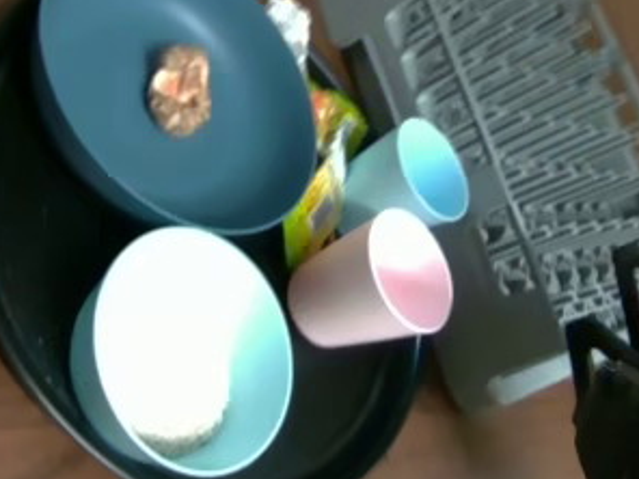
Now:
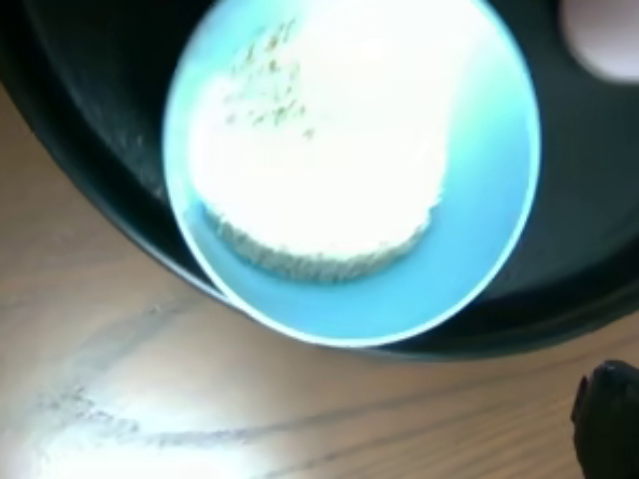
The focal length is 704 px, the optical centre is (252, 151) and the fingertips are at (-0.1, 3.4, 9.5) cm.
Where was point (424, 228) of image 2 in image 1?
[219, 423]
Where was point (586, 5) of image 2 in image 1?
[301, 297]
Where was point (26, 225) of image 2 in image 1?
out of view
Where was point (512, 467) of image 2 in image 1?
out of view
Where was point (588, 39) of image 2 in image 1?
[304, 318]
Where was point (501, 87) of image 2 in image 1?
[269, 326]
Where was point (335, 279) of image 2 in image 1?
[165, 454]
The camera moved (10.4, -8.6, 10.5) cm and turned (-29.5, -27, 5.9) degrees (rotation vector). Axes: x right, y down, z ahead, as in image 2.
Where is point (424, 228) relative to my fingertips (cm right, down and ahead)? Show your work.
Match in image 1: (219, 423)
Lens distortion: small
Corrected for the turn = (219, 423) rotated by (29.5, 27, -5.9) degrees = (580, 32)
Shift in y = 32 - 228 = -196 px
Pixels from centre = 32 - 151 = -119 px
Depth = (focal length * move down - pixels from centre * move ahead) / shift = (704 * (-8.6) - (-119) * 10.5) / (-196) = (-6054.4 - (-1249.5)) / (-196) = -4804.9 / (-196) = 24.5 cm
Right of the camera = (x - centre x) * depth / focal length = (424 - 252) * 24.5 / 704 = 6.0 cm
Down from the camera = (y - centre y) * depth / focal length = (228 - 151) * 24.5 / 704 = 2.7 cm
Offset = (right, down, depth) - fingertips = (6.0, 2.7, 24.5) - (-0.1, 3.4, 9.5) = (6.1, -0.7, 15.0) cm
Is that point where the fingertips would close? no
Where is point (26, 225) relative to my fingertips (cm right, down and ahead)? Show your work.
Match in image 1: out of view, so can't triangulate
Depth ~ 23.2 cm
Right of the camera = (x - centre x) * depth / focal length = (26 - 252) * 23.2 / 704 = -7.4 cm
Down from the camera = (y - centre y) * depth / focal length = (225 - 151) * 23.2 / 704 = 2.4 cm
Offset = (right, down, depth) - fingertips = (-7.4, 2.4, 23.2) - (-0.1, 3.4, 9.5) = (-7.3, -1.0, 13.7) cm
Is that point where the fingertips would close? no
